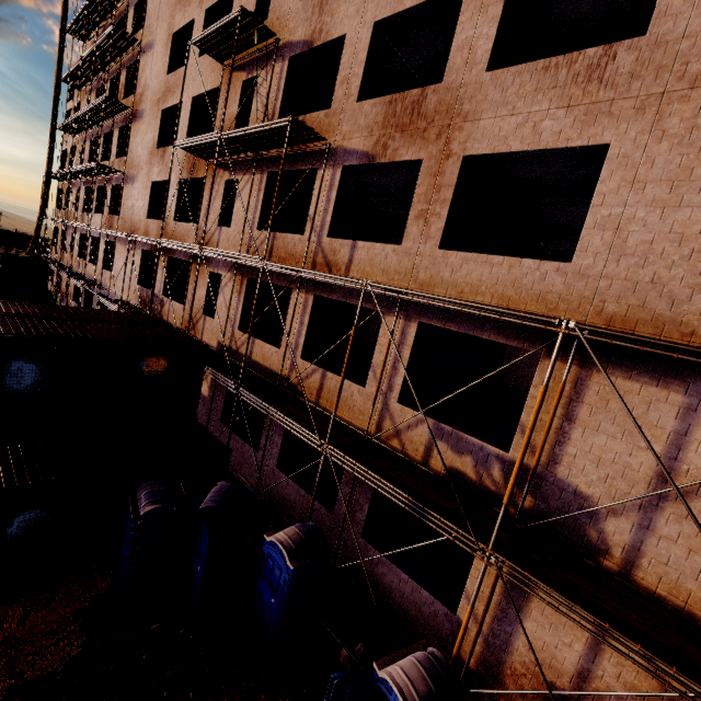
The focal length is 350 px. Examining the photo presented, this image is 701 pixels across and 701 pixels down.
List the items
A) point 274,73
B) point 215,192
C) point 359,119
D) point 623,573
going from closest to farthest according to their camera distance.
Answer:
point 623,573, point 359,119, point 274,73, point 215,192

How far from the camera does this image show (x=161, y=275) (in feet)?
63.6

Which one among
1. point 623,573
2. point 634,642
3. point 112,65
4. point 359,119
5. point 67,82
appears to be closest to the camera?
point 634,642

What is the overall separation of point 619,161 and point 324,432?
8313mm

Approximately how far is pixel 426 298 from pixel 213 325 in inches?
418

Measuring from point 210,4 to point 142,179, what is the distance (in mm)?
9931

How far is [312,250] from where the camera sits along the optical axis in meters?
11.5

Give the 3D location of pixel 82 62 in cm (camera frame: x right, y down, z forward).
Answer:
(-2058, -2210, 2694)

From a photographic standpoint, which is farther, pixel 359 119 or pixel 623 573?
pixel 359 119

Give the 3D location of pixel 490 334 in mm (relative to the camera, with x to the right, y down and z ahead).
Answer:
(3066, -349, 7695)

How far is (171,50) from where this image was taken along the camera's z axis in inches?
782

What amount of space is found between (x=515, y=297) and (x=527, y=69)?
15.8 ft

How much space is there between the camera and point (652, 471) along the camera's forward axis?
5.88 meters

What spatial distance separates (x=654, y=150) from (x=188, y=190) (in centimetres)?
2411

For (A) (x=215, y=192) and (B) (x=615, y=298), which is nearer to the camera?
(B) (x=615, y=298)

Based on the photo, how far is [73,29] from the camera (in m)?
28.2

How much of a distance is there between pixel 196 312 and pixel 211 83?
35.2ft

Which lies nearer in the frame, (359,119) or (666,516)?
(666,516)

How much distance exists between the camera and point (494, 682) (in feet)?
24.2

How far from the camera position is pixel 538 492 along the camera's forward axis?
6969mm

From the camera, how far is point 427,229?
8.79m

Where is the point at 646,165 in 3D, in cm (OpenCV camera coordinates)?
(513, -320, 607)

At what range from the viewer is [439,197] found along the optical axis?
28.2ft
